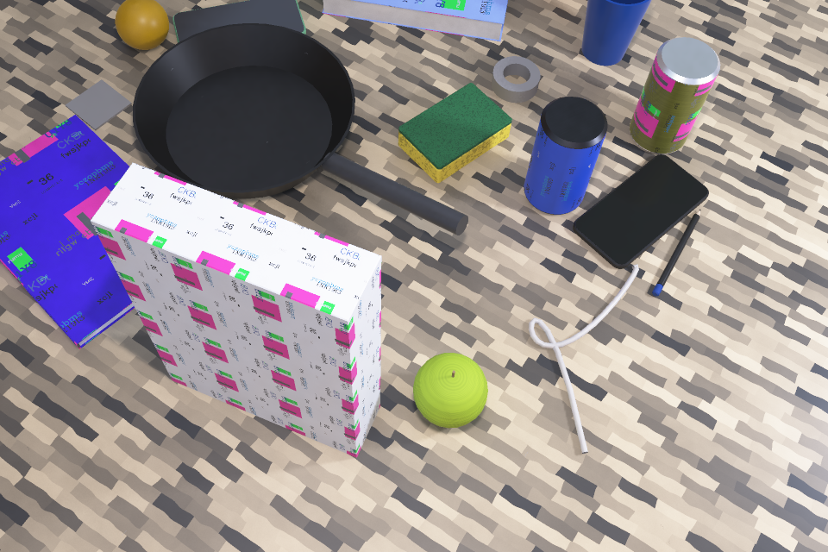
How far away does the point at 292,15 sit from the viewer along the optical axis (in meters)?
1.069

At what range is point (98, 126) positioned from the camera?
980 mm

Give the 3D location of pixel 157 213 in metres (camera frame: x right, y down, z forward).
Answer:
(-0.176, -0.043, 0.599)

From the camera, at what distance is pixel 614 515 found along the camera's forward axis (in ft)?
2.574

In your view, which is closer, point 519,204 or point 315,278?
point 315,278

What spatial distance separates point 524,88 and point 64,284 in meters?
0.545

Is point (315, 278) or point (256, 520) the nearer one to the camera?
point (315, 278)

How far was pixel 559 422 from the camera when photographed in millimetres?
827

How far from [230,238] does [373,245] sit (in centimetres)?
33.7

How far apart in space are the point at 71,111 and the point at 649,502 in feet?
2.449

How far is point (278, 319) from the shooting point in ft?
1.991

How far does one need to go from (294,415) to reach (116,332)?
0.709ft

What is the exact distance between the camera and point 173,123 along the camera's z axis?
98.4 cm

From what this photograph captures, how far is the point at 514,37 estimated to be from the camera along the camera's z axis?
1.076 m

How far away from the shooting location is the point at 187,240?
589 mm

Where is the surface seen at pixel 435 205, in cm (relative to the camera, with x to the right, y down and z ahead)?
(2.1, -6.9, 86.2)

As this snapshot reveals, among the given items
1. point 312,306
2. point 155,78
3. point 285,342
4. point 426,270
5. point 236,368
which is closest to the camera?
point 312,306
